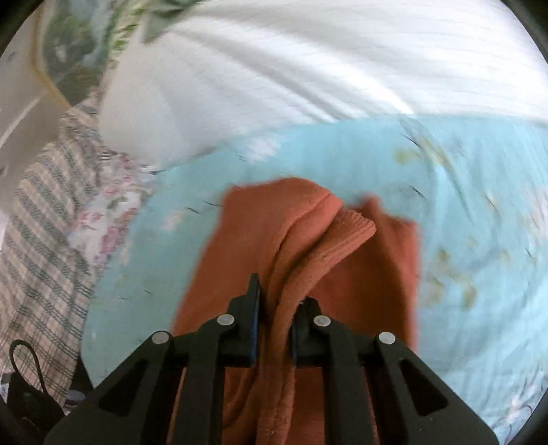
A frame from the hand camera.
Question: What's the depth of the point at 262,325 in this frame, in centimeters?
Answer: 9.2 cm or so.

Question: For this image, is the camera closer to the point at 285,387 or not, when compared with the point at 314,156? Reply YES or NO.
Answer: YES

Question: Estimate how far from the lens the point at 379,177 is. Use centimeters.
Answer: That's 20.7 cm.

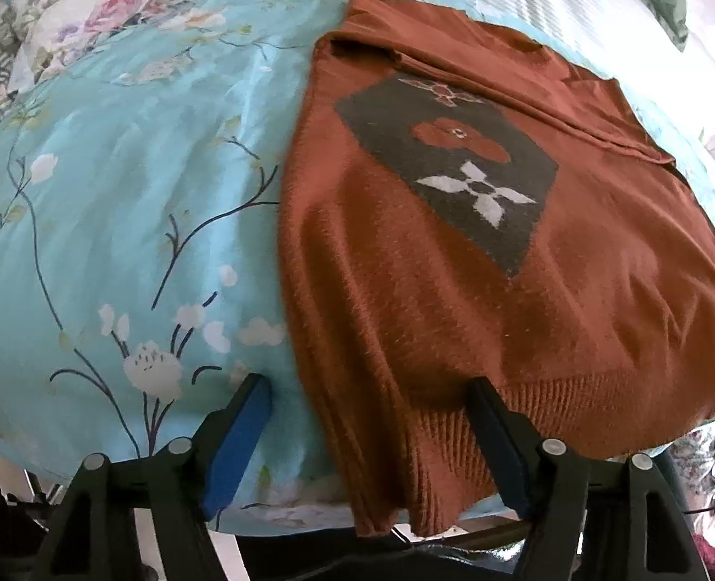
Question: What's the depth of the point at 277,530 in this frame, in centimeters?
Answer: 11.7 cm or so.

Question: For this image, is the camera closer to the point at 429,313 or not, when compared with the point at 423,28? Reply YES or NO.
Answer: YES

Question: Estimate how far from the lens the point at 566,254 is. Use centimeters.
Answer: That's 15.0 cm.

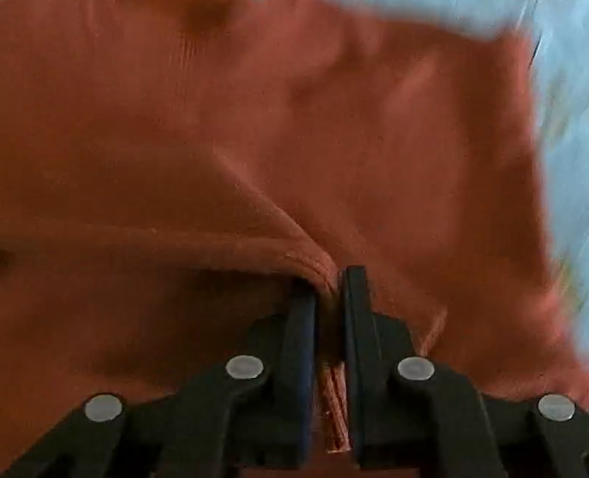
Question: What's the depth of the point at 273,18 in this frame, in centimeters?
Answer: 24.6 cm or so.

Question: For this image, is the camera closer to the point at 346,162 or not, when compared with the point at 377,41? Reply YES or NO.
Answer: YES

Question: Estimate how far from the lens the point at 326,58 is. Use centimeters.
Answer: That's 24.2 cm.

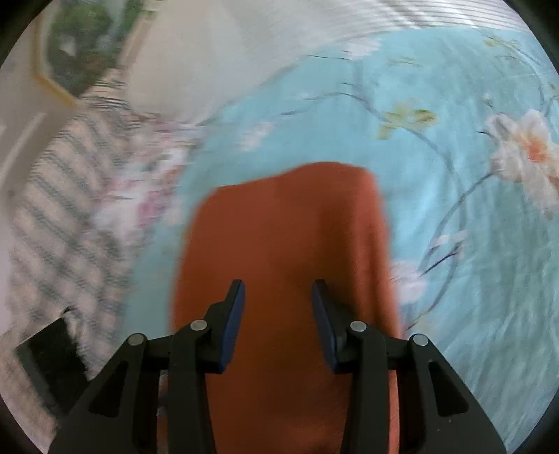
Question: What's the depth of the point at 326,371 in this frame, in centimeters?
Answer: 10.3 cm or so.

Question: For this image, is the camera closer to the point at 426,301 or not, when compared with the point at 353,326? Reply YES or NO.
Answer: NO

Question: Estimate how far from the lens the point at 225,90 is. Use centimeters.
Answer: That's 41.3 cm.

